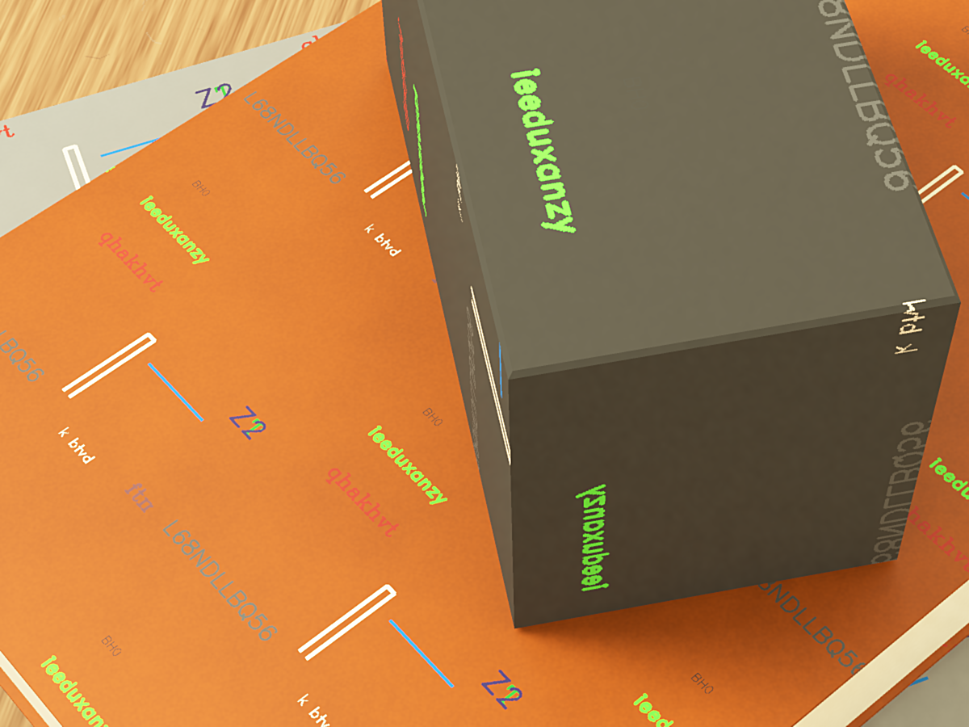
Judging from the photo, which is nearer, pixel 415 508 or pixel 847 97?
pixel 847 97

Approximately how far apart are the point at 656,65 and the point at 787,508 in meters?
0.073

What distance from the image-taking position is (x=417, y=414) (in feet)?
1.335

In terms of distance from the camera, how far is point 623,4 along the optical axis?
14.19 inches

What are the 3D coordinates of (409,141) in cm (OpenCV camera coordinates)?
(-1.4, -4.1, 42.9)

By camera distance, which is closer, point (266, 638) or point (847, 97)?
point (847, 97)

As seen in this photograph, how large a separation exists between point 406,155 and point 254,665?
11.1 cm

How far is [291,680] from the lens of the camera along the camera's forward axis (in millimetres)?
378

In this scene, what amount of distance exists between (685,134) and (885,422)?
0.053m

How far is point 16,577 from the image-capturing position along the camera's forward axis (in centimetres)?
39.0

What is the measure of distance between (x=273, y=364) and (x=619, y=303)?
0.341ft

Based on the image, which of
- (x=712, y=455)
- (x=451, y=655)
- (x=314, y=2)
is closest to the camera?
(x=712, y=455)

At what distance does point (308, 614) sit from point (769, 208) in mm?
107

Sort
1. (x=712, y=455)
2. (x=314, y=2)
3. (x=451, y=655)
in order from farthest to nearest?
(x=314, y=2), (x=451, y=655), (x=712, y=455)

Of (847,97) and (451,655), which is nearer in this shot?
(847,97)

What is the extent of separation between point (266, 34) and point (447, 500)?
0.580ft

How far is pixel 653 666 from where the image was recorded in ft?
1.239

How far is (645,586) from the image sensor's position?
1.239 ft

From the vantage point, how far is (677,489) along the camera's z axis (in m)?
0.354

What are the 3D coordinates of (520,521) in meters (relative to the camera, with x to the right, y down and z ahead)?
(0.006, 0.024, 0.353)

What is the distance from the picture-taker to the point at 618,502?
0.354 m

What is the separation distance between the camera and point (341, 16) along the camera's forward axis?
0.538 meters

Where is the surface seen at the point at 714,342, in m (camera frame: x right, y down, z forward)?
(0.032, -0.003, 0.324)
